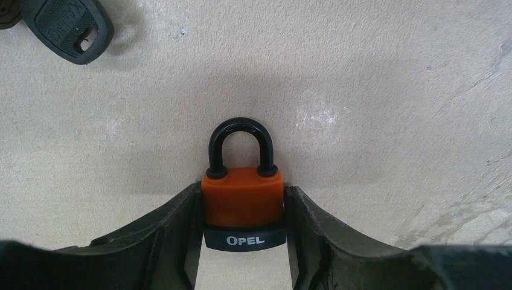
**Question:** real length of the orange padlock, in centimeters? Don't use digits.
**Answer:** Seven centimetres

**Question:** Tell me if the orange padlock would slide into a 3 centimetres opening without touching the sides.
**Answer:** No

